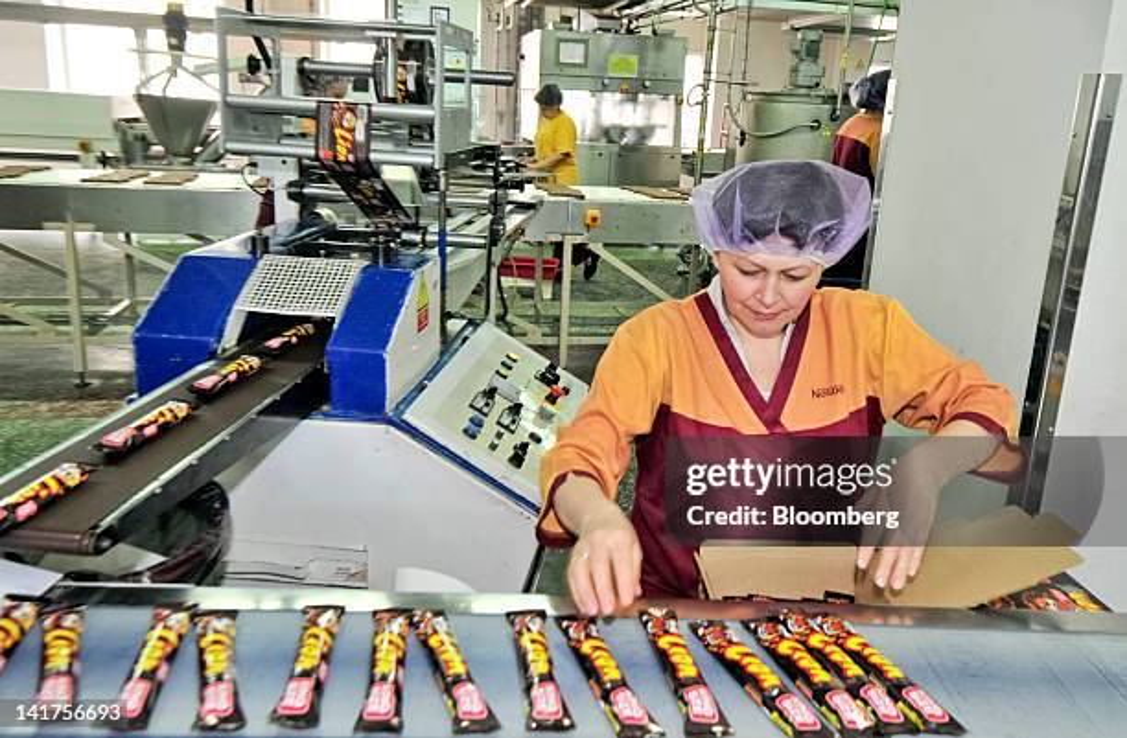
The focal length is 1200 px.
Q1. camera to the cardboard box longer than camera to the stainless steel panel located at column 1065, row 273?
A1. No.

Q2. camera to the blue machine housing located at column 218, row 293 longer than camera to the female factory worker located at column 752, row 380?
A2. Yes.

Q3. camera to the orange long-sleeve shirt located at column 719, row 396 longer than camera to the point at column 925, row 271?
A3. No.

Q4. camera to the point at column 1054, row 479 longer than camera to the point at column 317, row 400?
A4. No.

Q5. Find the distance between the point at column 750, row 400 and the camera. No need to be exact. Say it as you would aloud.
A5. Two hundred six centimetres.

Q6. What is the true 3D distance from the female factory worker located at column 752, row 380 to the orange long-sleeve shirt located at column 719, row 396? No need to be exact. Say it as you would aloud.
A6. Six centimetres.

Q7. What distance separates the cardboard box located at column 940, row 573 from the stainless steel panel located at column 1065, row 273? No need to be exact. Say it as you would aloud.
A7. Sixty-six centimetres.

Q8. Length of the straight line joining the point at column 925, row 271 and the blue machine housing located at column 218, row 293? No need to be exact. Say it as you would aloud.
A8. One hundred fifty-four centimetres.

